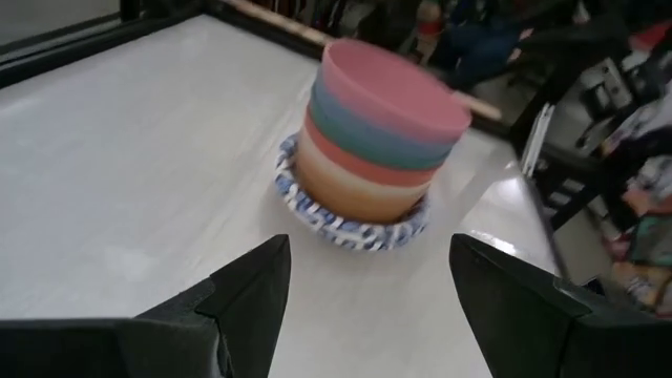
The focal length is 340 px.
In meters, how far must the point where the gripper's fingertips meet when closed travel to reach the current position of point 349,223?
0.215

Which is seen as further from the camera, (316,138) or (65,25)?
(65,25)

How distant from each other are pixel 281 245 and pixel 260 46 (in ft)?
2.367

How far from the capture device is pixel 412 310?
1.150 ft

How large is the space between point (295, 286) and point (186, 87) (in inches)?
14.43

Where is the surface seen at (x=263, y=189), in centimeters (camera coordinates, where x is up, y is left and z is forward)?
(0.4, 9.2, 40.9)

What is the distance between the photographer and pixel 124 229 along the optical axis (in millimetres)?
309

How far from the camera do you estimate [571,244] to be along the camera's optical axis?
2.479 metres

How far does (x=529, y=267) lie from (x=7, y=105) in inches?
20.38

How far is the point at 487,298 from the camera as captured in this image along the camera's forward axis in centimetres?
8.4

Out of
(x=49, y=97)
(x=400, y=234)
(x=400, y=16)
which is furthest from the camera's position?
(x=400, y=16)

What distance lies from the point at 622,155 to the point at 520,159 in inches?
9.43

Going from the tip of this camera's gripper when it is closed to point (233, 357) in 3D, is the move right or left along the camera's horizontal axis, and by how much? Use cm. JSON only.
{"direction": "left", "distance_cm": 3.0}

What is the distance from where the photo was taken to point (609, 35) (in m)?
0.279

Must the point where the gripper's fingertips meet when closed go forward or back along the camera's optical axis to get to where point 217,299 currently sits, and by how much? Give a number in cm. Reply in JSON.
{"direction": "back", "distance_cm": 4.5}

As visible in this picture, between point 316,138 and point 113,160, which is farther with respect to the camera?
point 113,160

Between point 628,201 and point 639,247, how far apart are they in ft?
1.559

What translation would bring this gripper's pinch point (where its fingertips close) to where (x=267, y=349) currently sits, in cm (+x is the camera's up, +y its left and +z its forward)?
(-2.0, 2.8, -2.6)

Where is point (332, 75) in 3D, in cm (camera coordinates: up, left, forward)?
(9.6, 0.6, 27.7)

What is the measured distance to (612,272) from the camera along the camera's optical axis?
237.6cm

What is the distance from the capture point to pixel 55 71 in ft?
1.450

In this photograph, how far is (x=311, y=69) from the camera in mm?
716

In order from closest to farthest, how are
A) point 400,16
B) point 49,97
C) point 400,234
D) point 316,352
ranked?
point 316,352, point 400,234, point 49,97, point 400,16

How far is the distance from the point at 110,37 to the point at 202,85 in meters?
0.158

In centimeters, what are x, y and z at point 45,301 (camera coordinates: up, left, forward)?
(-8.0, 21.4, 24.5)

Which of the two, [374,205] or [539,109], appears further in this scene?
[539,109]

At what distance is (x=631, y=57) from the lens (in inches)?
11.30
